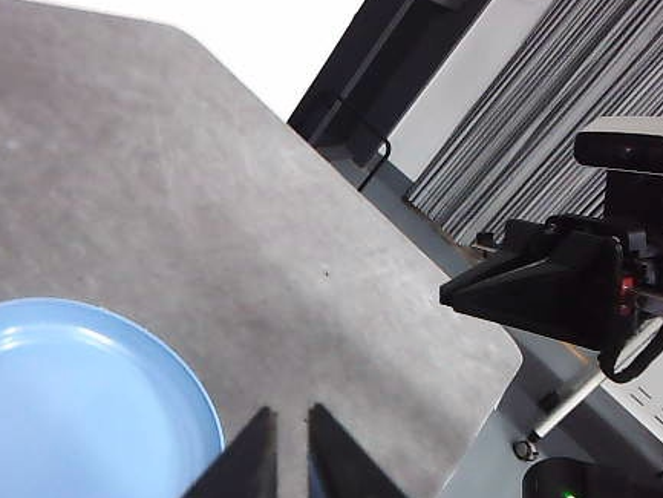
depth excess of pixel column 316, row 238 over pixel column 95, row 158 = 17.3 cm
viewer distance to the plate at column 66, row 420 = 44.6 cm
pixel column 146, row 83 distance to camera = 93.5 cm
pixel column 227, row 95 depth (from camera) = 108.7 cm
depth to pixel column 336, row 486 = 9.1 cm
pixel column 147, row 213 or pixel column 49, row 334 in front = pixel column 49, row 334
